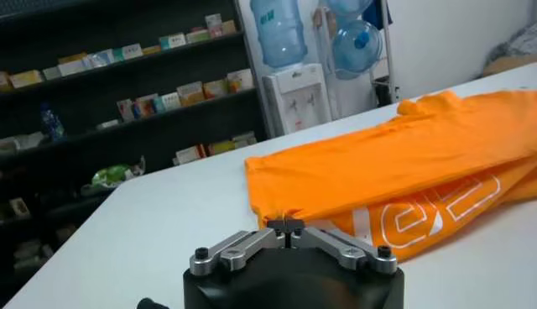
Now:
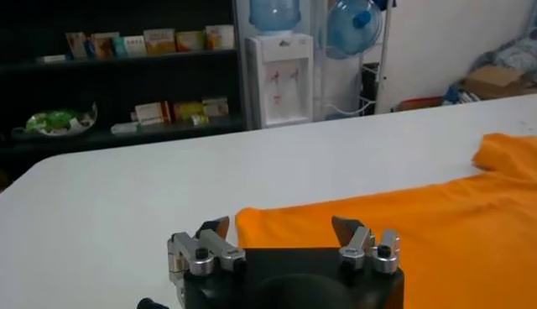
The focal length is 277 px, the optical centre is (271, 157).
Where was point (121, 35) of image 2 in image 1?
[159, 95]
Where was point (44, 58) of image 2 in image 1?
[102, 124]
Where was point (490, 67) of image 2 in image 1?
[504, 58]
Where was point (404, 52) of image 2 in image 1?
[412, 61]
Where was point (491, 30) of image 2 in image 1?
[496, 24]
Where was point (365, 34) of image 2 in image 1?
[368, 52]
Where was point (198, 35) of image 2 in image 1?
[222, 83]
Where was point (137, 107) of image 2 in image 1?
[177, 153]
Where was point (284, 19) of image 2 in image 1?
[293, 54]
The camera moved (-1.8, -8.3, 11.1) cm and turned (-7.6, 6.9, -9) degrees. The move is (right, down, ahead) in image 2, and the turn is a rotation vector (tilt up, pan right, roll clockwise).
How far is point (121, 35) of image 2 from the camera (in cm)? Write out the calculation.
Match in image 1: (159, 95)
Lens distortion: small
With the camera's turn undone = (159, 95) rotated by (7.6, -6.9, 9) degrees = (127, 28)
Disparity in y = 28 - 35 = -7 px, too small to triangulate
Depth ≈ 146.7 cm
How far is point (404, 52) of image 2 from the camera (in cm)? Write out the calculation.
Match in image 1: (412, 61)
Lens distortion: small
With the camera's turn undone = (412, 61) rotated by (7.6, -6.9, 9) degrees = (394, 46)
Disparity in x = 394 - 404 = -10 px
Pixels from centre = 394 - 271 = 123 px
Depth = (focal length · move right - pixels from centre · move ahead) / disparity = (277 · (-1.8) - 123 · 11.1) / (-10) = (-498.6 - 1365.3) / (-10) = -1863.9 / (-10) = 186.4 cm
